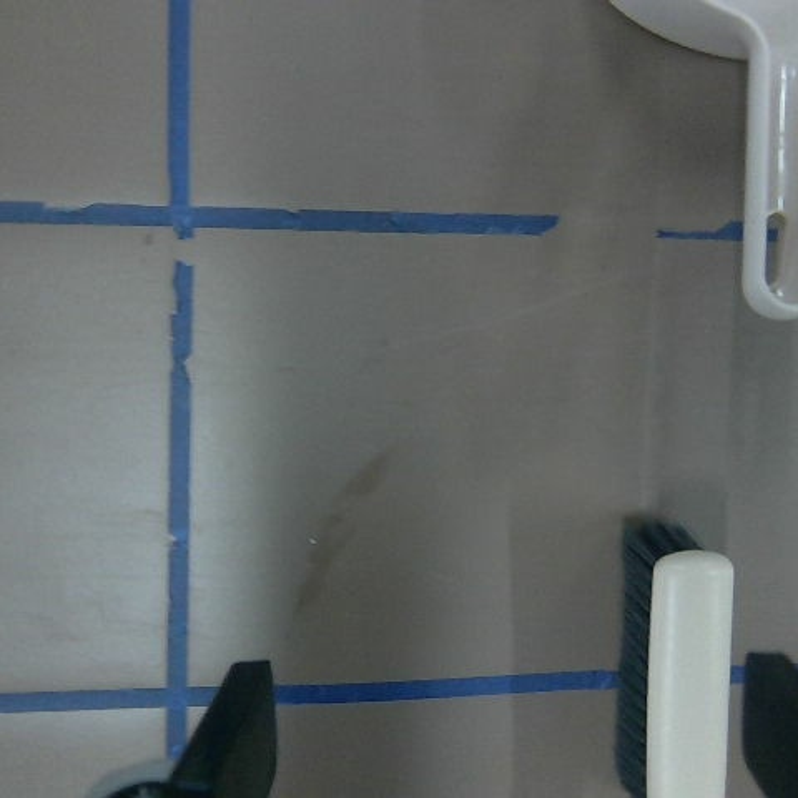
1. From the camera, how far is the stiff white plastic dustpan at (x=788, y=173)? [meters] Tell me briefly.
Looks like 0.325 m.
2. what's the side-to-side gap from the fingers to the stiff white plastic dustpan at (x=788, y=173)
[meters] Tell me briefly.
Should be 0.132 m to the right.
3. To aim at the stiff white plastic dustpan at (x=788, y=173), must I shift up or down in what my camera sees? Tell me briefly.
Up, toward the stiff white plastic dustpan at (x=788, y=173).
